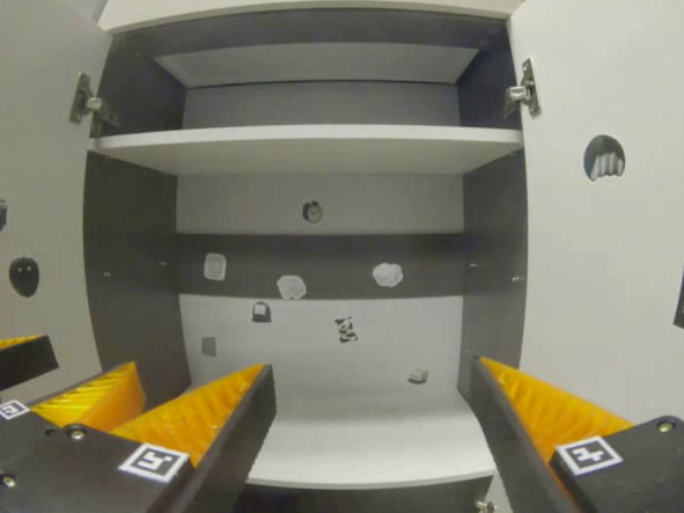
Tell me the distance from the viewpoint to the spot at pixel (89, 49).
28.7cm
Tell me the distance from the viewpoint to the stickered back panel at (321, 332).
68.0cm
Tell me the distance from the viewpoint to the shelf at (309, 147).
40.5cm
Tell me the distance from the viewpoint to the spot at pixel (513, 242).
41.4cm
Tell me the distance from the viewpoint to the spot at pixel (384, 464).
49.4cm
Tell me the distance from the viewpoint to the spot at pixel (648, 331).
17.1cm
